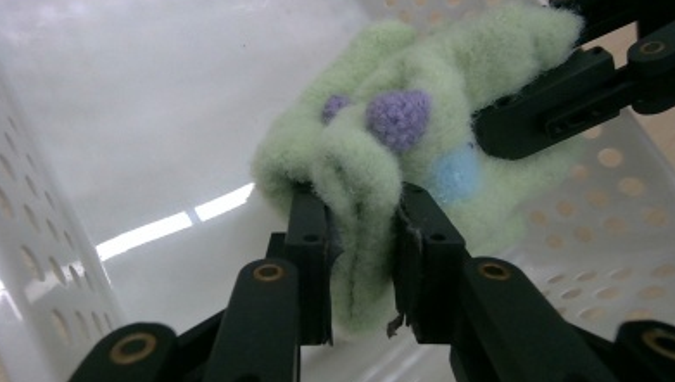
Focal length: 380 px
**What's the straight distance from the spot at <197, 358> over to the spot at <144, 6>, in cm? Roughly is fine. Just the number.**
18

**How much further from the lens than the spot at <197, 358> is the spot at <132, 213>, in cm? Roughly is fine. Just the number.**
9

**Tell me the distance from the viewpoint to the spot at <144, 6>. Use cm. Roughly is fine. Just the number.**
18

